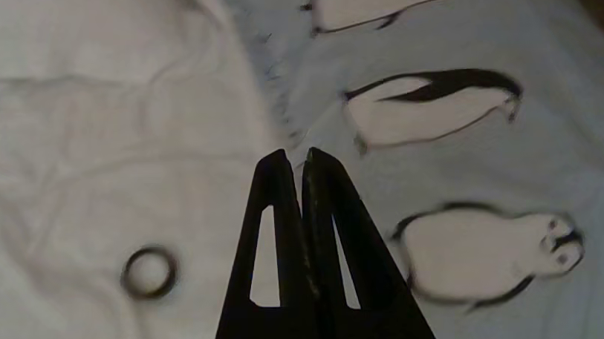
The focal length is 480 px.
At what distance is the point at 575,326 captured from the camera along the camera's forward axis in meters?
0.309

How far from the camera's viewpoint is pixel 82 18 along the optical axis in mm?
593

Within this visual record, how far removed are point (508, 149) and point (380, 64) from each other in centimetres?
11.7

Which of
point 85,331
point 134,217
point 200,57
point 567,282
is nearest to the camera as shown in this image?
point 567,282

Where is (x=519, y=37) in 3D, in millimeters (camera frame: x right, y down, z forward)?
(163, -99, 377)

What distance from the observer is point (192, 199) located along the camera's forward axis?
0.558m

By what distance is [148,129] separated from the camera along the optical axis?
0.607 metres

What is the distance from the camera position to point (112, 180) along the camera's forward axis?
1.848ft

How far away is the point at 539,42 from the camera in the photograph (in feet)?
1.226

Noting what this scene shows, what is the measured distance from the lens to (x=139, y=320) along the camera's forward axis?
48.0cm

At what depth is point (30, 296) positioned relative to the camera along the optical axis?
0.481 metres

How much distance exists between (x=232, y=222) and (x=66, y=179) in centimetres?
20.9

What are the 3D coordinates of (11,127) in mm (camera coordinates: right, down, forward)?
(-368, -53, 585)

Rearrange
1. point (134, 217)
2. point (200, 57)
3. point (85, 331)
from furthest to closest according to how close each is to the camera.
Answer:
point (200, 57) > point (134, 217) > point (85, 331)

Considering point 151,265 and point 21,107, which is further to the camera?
point 21,107

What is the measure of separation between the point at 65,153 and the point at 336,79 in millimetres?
371

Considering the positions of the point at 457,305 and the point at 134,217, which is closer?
the point at 457,305

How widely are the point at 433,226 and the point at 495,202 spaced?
42mm

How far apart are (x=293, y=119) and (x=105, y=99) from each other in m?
0.327

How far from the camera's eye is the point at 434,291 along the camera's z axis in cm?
31.3

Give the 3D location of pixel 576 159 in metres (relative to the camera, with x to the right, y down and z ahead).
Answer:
(0.176, -0.006, 0.323)

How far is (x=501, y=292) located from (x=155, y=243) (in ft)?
1.168
